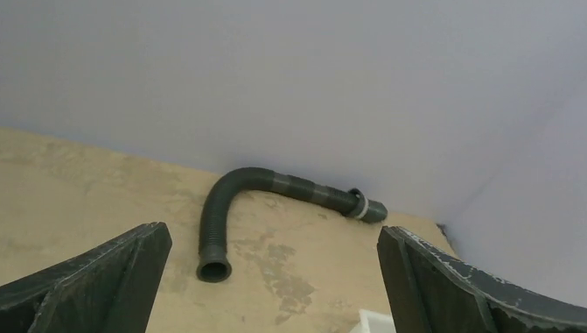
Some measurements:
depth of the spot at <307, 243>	755 mm
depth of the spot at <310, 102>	747 mm
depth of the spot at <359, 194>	881 mm
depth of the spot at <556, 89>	850 mm
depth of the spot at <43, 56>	592 mm
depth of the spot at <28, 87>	617 mm
